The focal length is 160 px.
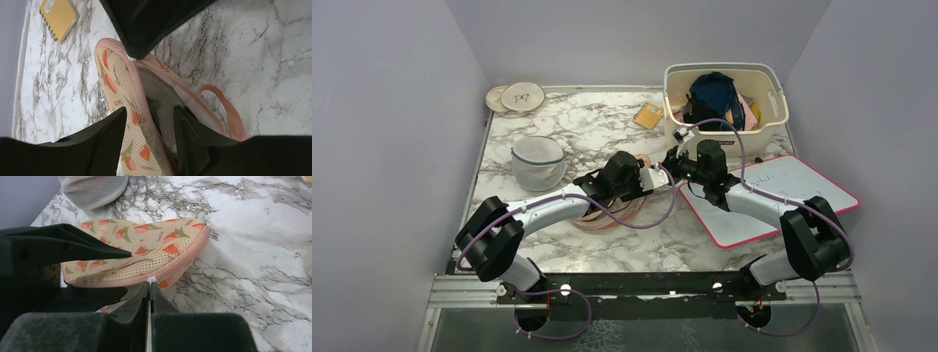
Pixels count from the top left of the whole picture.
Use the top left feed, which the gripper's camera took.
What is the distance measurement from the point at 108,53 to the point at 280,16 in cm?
19.0

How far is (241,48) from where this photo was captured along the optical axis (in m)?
0.195

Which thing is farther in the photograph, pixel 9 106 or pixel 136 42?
pixel 9 106

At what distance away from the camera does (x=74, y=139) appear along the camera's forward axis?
0.237 feet

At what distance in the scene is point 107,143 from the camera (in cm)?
8.8

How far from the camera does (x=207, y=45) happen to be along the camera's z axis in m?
0.213

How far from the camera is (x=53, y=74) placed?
1.228 feet

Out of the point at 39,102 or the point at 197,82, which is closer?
the point at 197,82

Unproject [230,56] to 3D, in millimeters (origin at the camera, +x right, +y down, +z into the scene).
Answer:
(93, -42, 201)

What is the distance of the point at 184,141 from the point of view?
0.301 feet

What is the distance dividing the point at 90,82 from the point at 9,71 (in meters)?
0.316

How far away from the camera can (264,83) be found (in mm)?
187

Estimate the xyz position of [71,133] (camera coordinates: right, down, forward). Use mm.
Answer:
(-195, 98, 359)

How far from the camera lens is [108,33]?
29.0cm

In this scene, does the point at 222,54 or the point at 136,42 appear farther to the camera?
the point at 222,54

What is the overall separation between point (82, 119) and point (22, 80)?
0.875ft

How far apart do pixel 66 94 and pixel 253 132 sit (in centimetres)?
36.4

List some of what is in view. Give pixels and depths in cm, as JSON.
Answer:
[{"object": "pink strap", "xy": [232, 114], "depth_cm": 20.5}]
